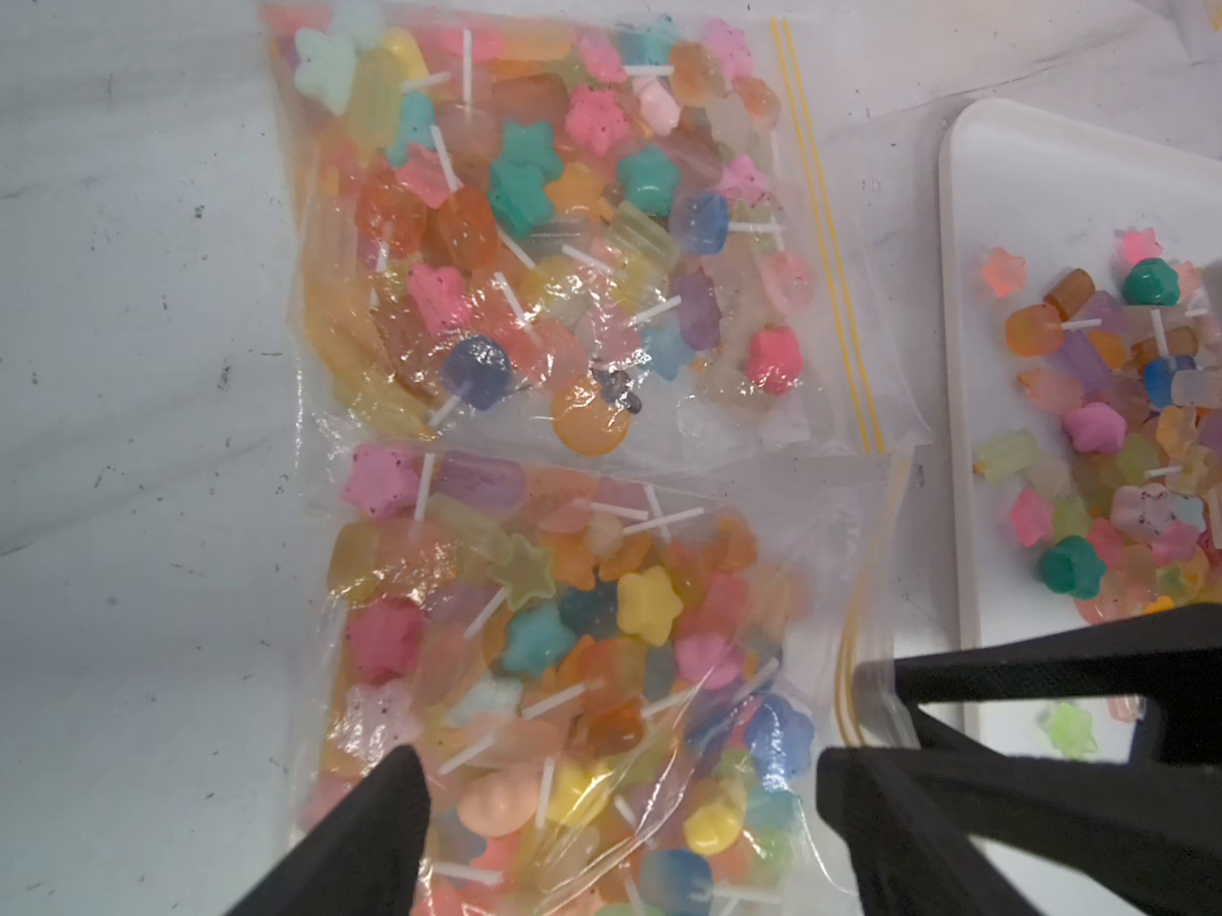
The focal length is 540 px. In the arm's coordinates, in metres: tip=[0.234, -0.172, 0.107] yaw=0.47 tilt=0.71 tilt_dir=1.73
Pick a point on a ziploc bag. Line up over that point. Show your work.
Ziploc bag: pixel (583, 631)
Where the gripper would land: (584, 698)
Offset right in the picture ≈ -0.001 m
Offset up in the picture ≈ 0.018 m
Picture right, in the arm's axes = (cos(yaw), sin(yaw)) = (cos(0.47), sin(0.47)) = (0.892, 0.453)
Picture up, in the arm's axes = (-sin(yaw), cos(yaw)) = (-0.453, 0.892)
Move = offset right × picture right + offset up × picture up = -0.001 × (0.892, 0.453) + 0.018 × (-0.453, 0.892) = (-0.009, 0.016) m
Target = tip + move = (0.234, -0.172) + (-0.009, 0.016) = (0.225, -0.156) m
Length of the move = √((-0.009)² + 0.016²) = 0.018 m
Already lined up (within 0.02 m)? 0.018 < 0.02, so yes
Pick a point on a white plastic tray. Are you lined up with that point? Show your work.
White plastic tray: pixel (1047, 185)
Where the gripper would land: (584, 698)
Offset right in the picture ≈ 0.220 m
Offset up in the picture ≈ 0.208 m
Picture right, in the arm's axes = (cos(yaw), sin(yaw)) = (cos(0.47), sin(0.47)) = (0.892, 0.453)
Picture up, in the arm's axes = (-sin(yaw), cos(yaw)) = (-0.453, 0.892)
Move = offset right × picture right + offset up × picture up = 0.220 × (0.892, 0.453) + 0.208 × (-0.453, 0.892) = (0.102, 0.285) m
Target = tip + move = (0.234, -0.172) + (0.102, 0.285) = (0.336, 0.113) m
Length of the move = √(0.102² + 0.285²) = 0.303 m
Lined up (within 0.02 m)? 0.303 ≥ 0.02, so no
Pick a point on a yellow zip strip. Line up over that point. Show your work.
Yellow zip strip: pixel (807, 185)
Where the gripper would land: (584, 698)
Offset right in the picture ≈ 0.092 m
Offset up in the picture ≈ 0.188 m
Picture right, in the arm's axes = (cos(yaw), sin(yaw)) = (cos(0.47), sin(0.47)) = (0.892, 0.453)
Picture up, in the arm's axes = (-sin(yaw), cos(yaw)) = (-0.453, 0.892)
Move = offset right × picture right + offset up × picture up = 0.092 × (0.892, 0.453) + 0.188 × (-0.453, 0.892) = (-0.003, 0.209) m
Target = tip + move = (0.234, -0.172) + (-0.003, 0.209) = (0.231, 0.037) m
Length of the move = √((-0.003)² + 0.209²) = 0.209 m
Already lined up (within 0.02 m)? 0.209 ≥ 0.02, so no
